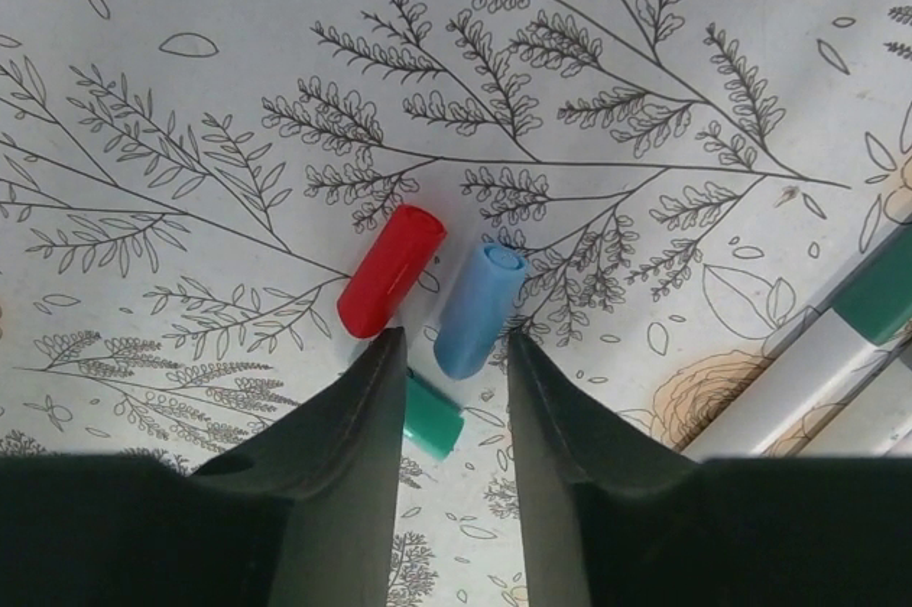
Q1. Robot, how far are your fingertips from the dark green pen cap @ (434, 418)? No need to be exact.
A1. 2 centimeters

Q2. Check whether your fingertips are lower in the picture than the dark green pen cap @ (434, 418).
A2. no

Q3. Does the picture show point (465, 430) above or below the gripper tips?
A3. below

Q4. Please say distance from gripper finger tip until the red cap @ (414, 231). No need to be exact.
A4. 3 centimeters

